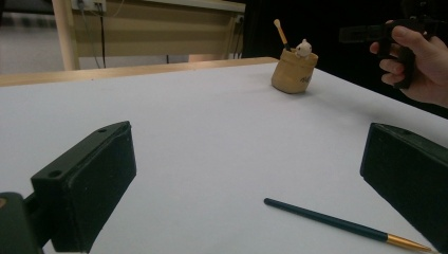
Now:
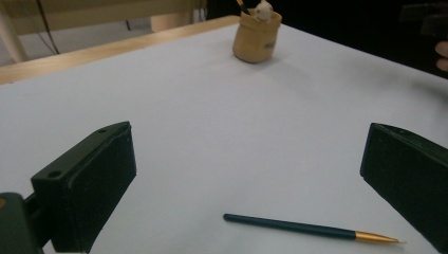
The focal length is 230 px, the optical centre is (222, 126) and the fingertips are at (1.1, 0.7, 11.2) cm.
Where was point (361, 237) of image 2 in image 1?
[392, 239]
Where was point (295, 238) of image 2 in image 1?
[329, 230]
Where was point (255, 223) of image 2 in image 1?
[293, 211]
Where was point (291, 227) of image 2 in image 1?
[327, 220]
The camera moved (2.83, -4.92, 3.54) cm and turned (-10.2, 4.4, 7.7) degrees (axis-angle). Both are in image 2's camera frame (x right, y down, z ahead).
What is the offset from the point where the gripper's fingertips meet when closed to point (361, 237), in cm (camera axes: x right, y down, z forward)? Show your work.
Same point in image 1: (392, 239)
Lens distortion: small
Without the rotation = (392, 239) rotated by (10.2, -4.4, -7.7) degrees = (367, 168)
Disparity in y = 168 - 237 = -69 px
Pixels from centre = 168 - 126 = 42 px
Depth = (focal length · move down - pixels from centre · move ahead) / disparity = (230 · (-4.92) - 42 · 3.54) / (-69) = (-1131.6 - 148.68) / (-69) = -1280.28 / (-69) = 18.6 cm
Right of the camera ≈ 11.4 cm
Down from the camera ≈ 9.1 cm
From the fingertips = (right, down, depth) - fingertips = (11.4, 9.1, 18.6) - (1.1, 0.7, 11.2) = (10.3, 8.4, 7.4) cm
If I closed now, would that point be between the fingertips? no
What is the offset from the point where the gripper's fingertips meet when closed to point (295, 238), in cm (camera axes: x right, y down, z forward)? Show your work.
Same point in image 1: (329, 230)
Lens distortion: small
Without the rotation = (329, 230) rotated by (10.2, -4.4, -7.7) degrees = (312, 169)
Disparity in y = 169 - 238 = -69 px
Pixels from centre = 169 - 126 = 43 px
Depth = (focal length · move down - pixels from centre · move ahead) / disparity = (230 · (-4.92) - 43 · 3.54) / (-69) = (-1131.6 - 152.22) / (-69) = -1283.82 / (-69) = 18.6 cm
Right of the camera = (x - centre x) · depth / focal length = (295 - 222) · 18.6 / 230 = 5.9 cm
Down from the camera = (y - centre y) · depth / focal length = (238 - 126) · 18.6 / 230 = 9.1 cm
From the fingertips = (right, down, depth) - fingertips = (5.9, 9.1, 18.6) - (1.1, 0.7, 11.2) = (4.8, 8.4, 7.4) cm
If I closed now, would that point be between the fingertips? no
